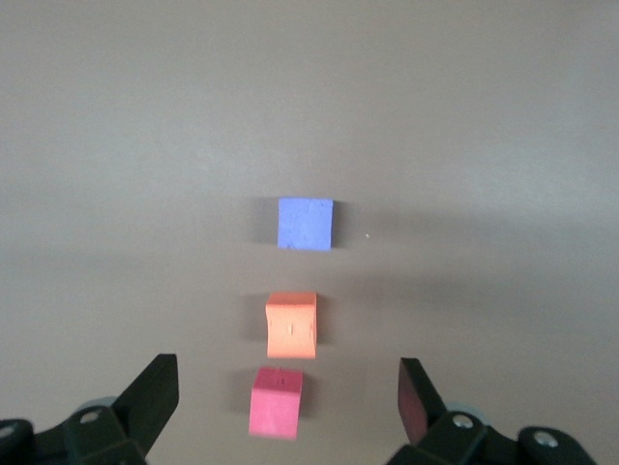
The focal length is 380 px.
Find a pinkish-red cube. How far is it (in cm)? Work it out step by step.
Pixel: (276, 391)
Opposite edges: (251, 400), (299, 405)
Size in the image = sqrt((299 - 251)**2 + (405 - 400)**2) = 48 px
Real size ~ 5.9 cm
Distance from the camera = focal length * real size / size in the image = 380 * 5.9 / 48 = 46.7 cm
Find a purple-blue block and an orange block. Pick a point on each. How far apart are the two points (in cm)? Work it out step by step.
Purple-blue block: pixel (306, 218), depth ~ 43.2 cm
Orange block: pixel (291, 310), depth ~ 45.2 cm
Gap across the image ~ 11.1 cm
Depth gap = 45.2 - 43.2 = 2.0 cm
Total distance = sqrt(gap across the image**2 + depth gap**2) = sqrt(11.1**2 + 2.0**2) = 11.3 cm
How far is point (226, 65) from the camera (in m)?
0.469
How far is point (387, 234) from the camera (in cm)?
48.9
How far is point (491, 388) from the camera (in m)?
0.510
